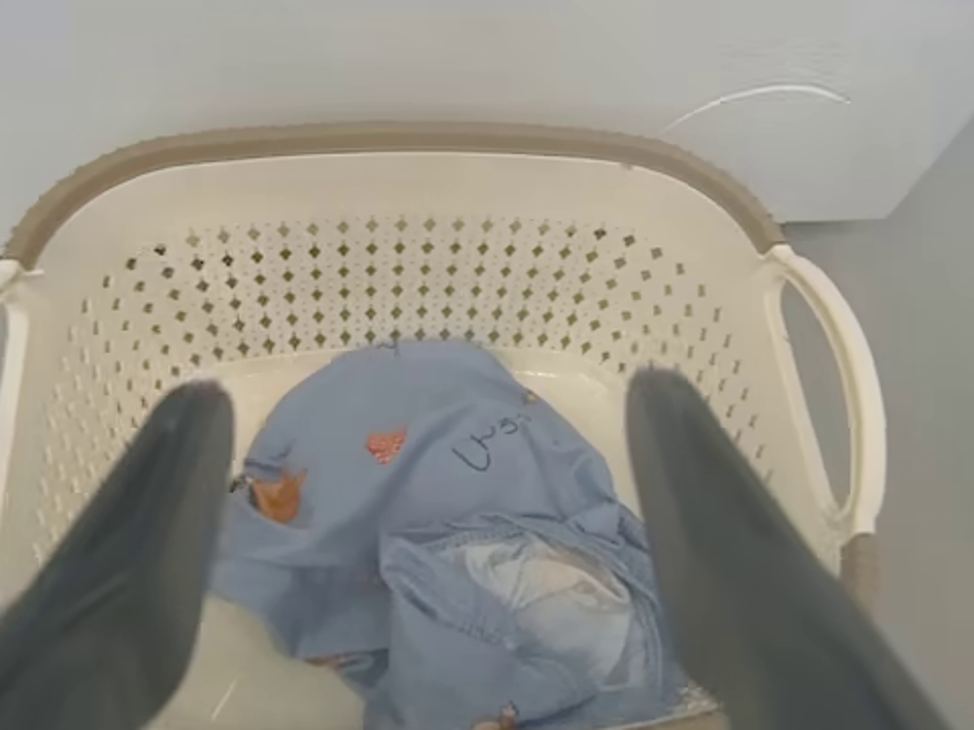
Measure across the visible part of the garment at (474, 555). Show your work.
True span ~ 13.2 cm
Edge pixels: (346, 678), (590, 446)
Span in the image = sqrt((590 - 346)**2 + (678 - 446)**2) = 337 px
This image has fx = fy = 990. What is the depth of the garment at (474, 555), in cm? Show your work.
Distance from the camera = focal length * true span / span in the image = 990 * 13.2 / 337 = 38.8 cm
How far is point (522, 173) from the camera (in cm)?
38.6
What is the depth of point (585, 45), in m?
0.374
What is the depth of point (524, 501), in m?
0.384
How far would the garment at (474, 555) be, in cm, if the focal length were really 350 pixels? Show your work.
Distance from the camera = focal length * true span / span in the image = 350 * 13.2 / 337 = 13.7 cm
